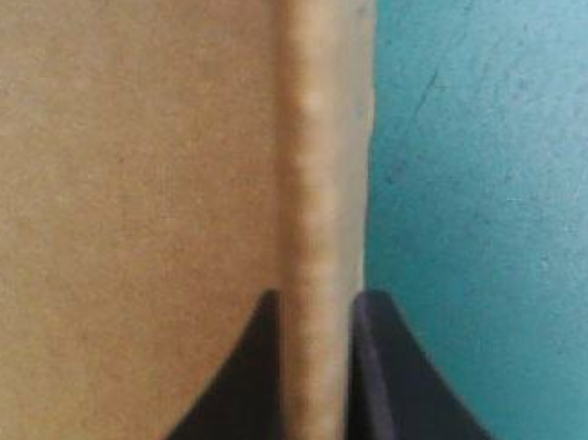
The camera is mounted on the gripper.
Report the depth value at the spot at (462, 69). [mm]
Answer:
Around 376 millimeters
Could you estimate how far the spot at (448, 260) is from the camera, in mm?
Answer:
Around 370 millimeters
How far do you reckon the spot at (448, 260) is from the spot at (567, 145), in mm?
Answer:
Around 68 millimeters
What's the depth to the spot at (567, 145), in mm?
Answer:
Around 363 millimeters
